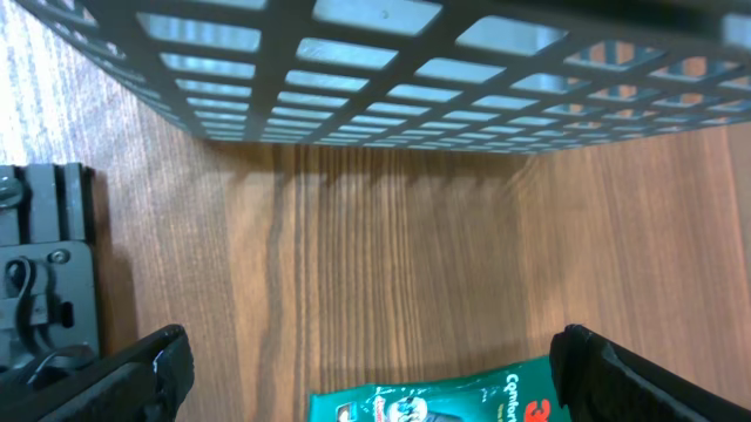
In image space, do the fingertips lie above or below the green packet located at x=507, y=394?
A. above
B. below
A. above

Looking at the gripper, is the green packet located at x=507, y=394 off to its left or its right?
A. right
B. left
A. right

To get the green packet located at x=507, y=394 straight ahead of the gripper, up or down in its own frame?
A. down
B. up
A. down

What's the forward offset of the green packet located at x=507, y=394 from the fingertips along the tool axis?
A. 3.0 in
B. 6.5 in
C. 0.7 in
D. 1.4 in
B. 6.5 in

